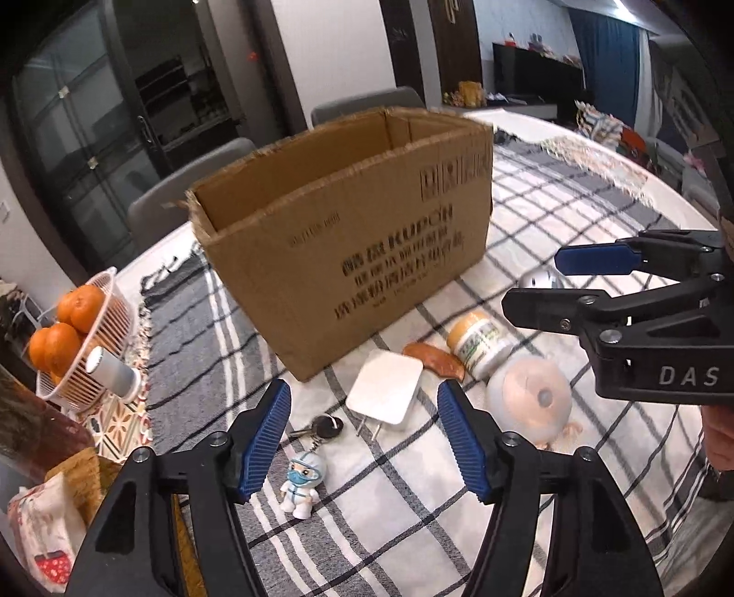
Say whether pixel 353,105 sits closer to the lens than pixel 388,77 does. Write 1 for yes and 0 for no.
1
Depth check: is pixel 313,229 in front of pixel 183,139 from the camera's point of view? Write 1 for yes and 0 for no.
1
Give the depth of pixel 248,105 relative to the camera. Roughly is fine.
113cm
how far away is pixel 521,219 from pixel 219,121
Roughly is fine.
327cm
